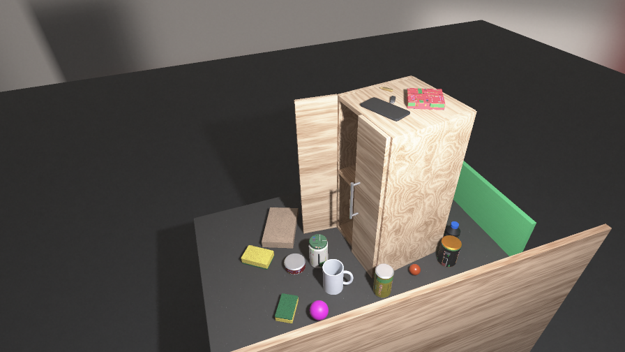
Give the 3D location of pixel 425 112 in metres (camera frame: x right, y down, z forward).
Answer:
(0.351, -0.196, 1.141)

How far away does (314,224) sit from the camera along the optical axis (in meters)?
1.605

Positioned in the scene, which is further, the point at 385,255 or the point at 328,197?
the point at 328,197

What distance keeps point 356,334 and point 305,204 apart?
2.175 feet

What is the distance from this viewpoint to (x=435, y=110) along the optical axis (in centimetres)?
114.9

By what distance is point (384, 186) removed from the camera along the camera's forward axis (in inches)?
45.25

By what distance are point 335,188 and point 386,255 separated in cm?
33.7

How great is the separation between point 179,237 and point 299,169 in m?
1.578

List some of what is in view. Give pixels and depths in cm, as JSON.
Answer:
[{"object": "sponge", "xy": [257, 257], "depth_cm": 148.7}, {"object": "box", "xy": [425, 98], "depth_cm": 116.7}, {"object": "can", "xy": [294, 263], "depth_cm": 145.5}]

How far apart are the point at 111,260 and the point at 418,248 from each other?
2.066 m

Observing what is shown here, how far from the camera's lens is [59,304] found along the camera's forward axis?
2.215 metres

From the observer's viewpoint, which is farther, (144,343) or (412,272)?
(144,343)

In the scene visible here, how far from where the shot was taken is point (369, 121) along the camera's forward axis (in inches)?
43.76

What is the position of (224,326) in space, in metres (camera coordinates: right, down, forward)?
(-0.310, 0.527, 1.292)

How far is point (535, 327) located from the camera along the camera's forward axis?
1.381m

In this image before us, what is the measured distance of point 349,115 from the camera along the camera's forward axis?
51.84 inches

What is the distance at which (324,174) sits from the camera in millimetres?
1449

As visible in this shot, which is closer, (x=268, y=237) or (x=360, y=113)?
(x=360, y=113)
